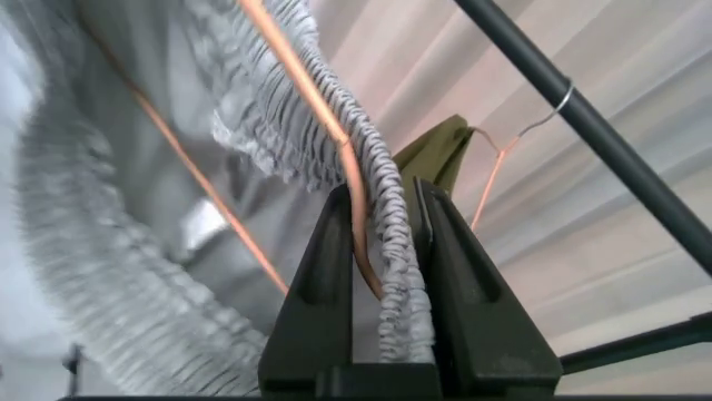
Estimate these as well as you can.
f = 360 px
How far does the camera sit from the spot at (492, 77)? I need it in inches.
around 40.7 inches
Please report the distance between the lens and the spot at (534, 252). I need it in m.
around 1.132 metres
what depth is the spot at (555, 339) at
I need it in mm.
around 1204 millimetres
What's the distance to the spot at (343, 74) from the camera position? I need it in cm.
around 132.8 centimetres
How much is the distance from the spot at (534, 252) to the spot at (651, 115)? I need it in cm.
around 48.8 centimetres
